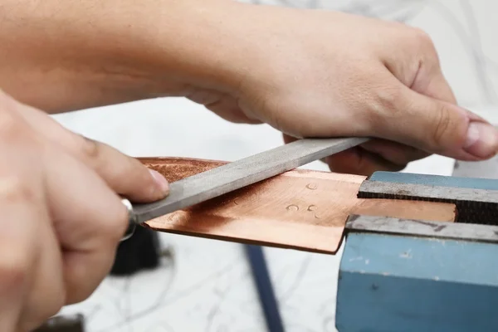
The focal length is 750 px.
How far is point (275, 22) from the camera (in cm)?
60.1
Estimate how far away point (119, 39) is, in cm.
59.5
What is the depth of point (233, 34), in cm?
59.0
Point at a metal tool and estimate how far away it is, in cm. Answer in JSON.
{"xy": [237, 176], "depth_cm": 46.3}
